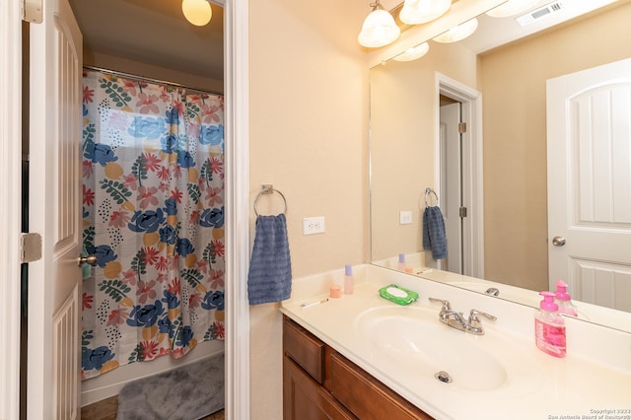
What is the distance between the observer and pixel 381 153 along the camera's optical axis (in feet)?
4.78

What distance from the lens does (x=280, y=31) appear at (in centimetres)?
118

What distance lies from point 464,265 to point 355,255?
52 cm

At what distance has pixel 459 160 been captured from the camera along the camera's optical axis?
118 centimetres

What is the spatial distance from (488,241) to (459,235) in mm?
117

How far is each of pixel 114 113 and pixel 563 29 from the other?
93.4 inches

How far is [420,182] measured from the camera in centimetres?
134

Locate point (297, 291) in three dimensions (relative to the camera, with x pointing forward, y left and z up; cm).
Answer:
(122, 8, -38)

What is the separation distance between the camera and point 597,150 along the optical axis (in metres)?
0.81

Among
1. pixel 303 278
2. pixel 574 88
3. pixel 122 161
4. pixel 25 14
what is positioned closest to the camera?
pixel 25 14

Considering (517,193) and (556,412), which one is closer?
(556,412)

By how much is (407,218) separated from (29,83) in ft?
4.97

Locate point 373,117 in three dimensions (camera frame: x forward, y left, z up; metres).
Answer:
(1.47, -0.32, 0.52)

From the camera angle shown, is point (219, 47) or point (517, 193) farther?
point (219, 47)

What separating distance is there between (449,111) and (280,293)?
1.10 metres

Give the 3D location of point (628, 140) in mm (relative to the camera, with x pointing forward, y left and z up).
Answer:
(762, -907, 201)

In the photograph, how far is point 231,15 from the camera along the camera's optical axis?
1.08 metres

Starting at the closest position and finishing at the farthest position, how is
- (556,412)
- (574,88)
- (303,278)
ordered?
(556,412) < (574,88) < (303,278)

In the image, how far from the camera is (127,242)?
1.85 m

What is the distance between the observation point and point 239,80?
107cm

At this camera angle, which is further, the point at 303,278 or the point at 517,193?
the point at 303,278

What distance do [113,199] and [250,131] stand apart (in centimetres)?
133

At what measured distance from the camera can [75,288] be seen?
117cm
